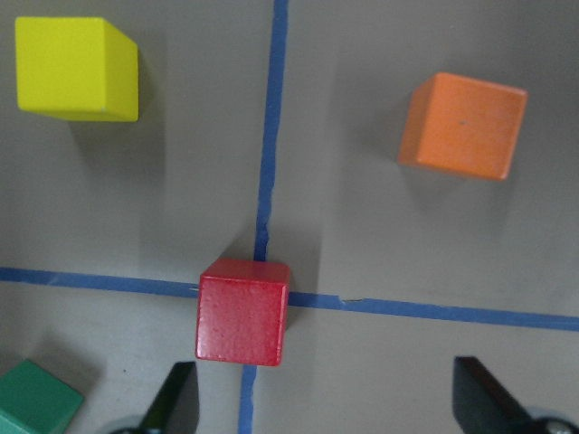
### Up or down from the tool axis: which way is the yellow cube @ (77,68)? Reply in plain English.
In the tool frame, pointing straight at the yellow cube @ (77,68) requires the gripper to move up.

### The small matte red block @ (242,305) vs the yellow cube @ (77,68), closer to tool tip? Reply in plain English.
The small matte red block is the closer one.

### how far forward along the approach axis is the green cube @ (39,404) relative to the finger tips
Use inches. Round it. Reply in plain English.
Close to 4 inches.

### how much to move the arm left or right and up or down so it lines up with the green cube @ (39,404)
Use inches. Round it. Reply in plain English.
7 inches to the left and 3 inches down should do it.

